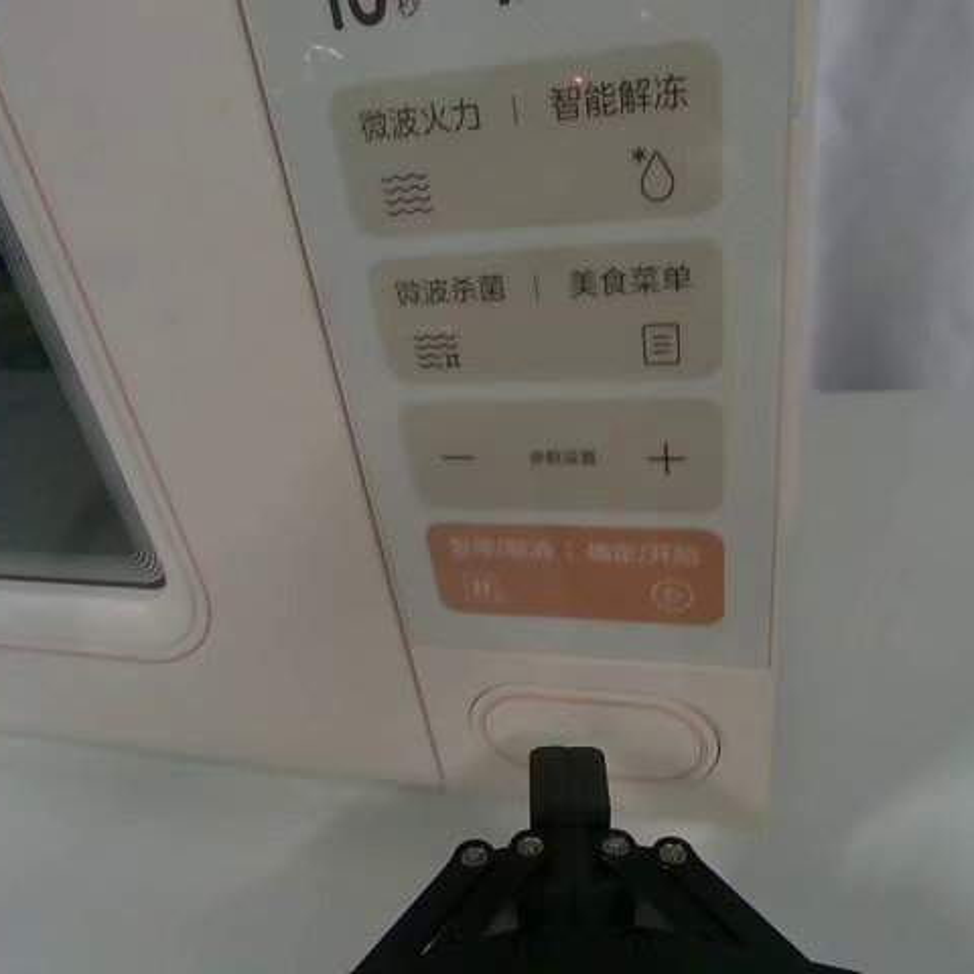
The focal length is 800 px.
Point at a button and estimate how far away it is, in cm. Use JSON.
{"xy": [652, 739], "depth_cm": 18.0}
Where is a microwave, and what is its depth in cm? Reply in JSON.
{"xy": [339, 345], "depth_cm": 14.4}
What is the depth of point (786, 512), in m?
0.145
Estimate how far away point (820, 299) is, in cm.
45.8
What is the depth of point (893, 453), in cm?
35.1
